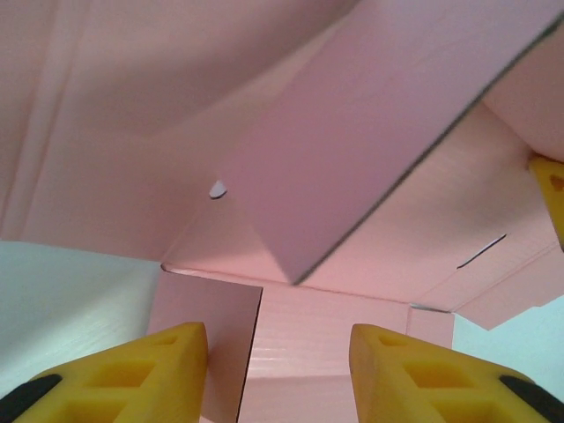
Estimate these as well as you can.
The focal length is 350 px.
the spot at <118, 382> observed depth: 0.071 m
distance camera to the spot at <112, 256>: 0.120 m
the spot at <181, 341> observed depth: 0.078 m
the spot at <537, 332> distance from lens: 0.317 m
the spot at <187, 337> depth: 0.079 m
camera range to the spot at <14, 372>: 0.102 m
